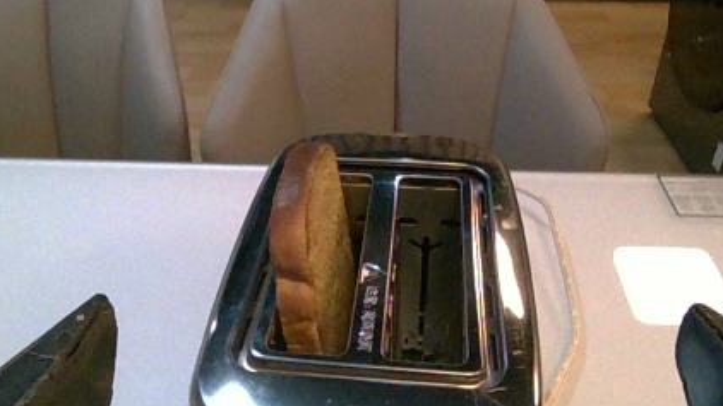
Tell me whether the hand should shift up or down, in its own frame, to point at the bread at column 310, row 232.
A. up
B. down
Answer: B. down
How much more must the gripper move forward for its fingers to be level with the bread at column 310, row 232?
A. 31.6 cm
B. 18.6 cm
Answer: B. 18.6 cm
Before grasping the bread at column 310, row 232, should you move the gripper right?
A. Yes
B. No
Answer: B. No
